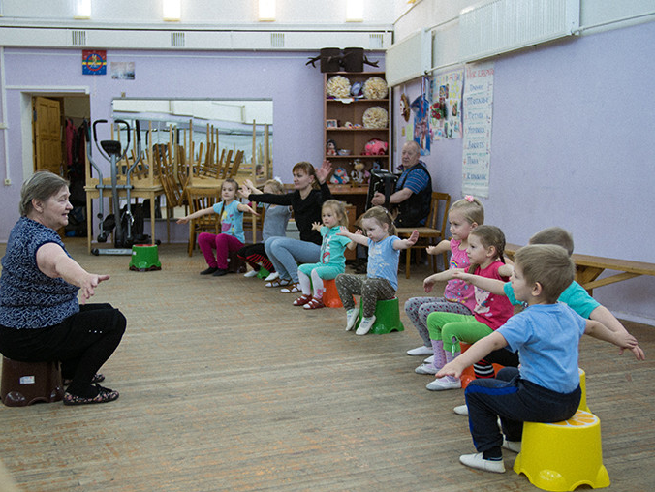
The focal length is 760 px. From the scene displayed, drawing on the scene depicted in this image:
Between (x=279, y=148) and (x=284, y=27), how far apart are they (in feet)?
5.64

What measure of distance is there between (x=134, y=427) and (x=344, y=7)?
29.2ft

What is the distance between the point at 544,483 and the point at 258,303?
3.97 meters

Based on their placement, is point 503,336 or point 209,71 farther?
point 209,71

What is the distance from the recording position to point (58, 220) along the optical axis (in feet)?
11.5

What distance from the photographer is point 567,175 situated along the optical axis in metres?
6.38

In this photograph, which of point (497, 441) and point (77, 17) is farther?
point (77, 17)

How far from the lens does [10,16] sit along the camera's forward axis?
10.7 m

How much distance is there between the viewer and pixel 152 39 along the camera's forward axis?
10830 millimetres

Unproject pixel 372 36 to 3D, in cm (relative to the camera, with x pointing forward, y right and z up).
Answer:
(1096, 64, 300)

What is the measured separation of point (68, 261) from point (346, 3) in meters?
8.68

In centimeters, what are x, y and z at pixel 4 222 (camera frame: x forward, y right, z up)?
(1103, -478, 35)

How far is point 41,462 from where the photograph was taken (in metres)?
2.89

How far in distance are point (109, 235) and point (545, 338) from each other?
30.8 feet

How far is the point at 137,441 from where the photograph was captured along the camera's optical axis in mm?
3143

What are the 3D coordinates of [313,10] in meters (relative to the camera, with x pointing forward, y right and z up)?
(11.02, -0.21, 3.40)

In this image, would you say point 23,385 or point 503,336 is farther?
point 23,385

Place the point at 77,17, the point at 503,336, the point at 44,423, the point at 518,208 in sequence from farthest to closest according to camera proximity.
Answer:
the point at 77,17 → the point at 518,208 → the point at 44,423 → the point at 503,336

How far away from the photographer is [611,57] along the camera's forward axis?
5824mm

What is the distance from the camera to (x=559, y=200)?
256 inches

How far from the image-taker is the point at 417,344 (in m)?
4.99

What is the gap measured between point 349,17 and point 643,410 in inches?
335

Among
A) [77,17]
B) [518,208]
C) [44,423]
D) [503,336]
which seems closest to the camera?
[503,336]
